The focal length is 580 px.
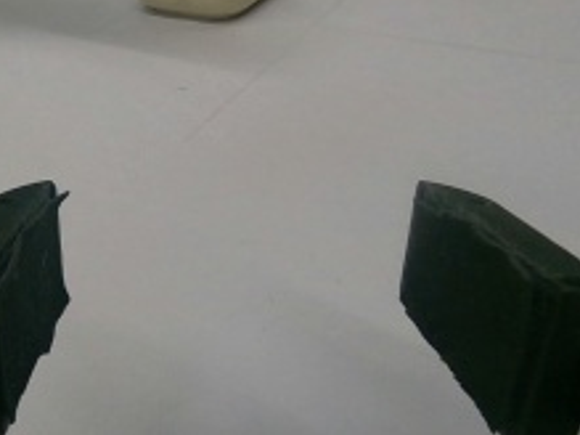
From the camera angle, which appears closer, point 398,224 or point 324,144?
point 398,224

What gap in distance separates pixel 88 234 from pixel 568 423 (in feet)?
0.508

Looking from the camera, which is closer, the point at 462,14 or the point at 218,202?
the point at 218,202

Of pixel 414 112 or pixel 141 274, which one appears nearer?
pixel 141 274

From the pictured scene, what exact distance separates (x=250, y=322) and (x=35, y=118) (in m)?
0.157

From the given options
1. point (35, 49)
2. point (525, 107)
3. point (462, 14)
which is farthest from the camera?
point (462, 14)

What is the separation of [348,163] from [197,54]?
12.4 cm

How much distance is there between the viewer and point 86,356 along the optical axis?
0.155m

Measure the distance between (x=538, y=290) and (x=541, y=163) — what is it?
16.5 centimetres

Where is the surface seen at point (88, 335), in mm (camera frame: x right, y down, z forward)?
(-58, 34, 161)

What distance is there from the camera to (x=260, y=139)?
0.792 feet

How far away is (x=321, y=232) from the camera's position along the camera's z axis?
198mm

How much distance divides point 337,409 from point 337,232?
0.066 metres

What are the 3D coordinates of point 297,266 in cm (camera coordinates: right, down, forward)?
(0.2, 1.5, 18.6)

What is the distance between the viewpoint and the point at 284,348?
0.161m

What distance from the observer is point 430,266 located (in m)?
0.101

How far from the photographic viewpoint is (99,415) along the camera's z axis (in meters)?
0.142

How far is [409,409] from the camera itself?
0.150m

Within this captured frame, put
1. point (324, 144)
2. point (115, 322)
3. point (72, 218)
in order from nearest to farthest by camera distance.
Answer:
point (115, 322)
point (72, 218)
point (324, 144)

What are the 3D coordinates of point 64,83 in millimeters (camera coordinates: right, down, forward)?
(-115, -69, 279)

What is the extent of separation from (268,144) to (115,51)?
12.9cm

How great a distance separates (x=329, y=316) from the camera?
6.72 inches

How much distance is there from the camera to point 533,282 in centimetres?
8.0
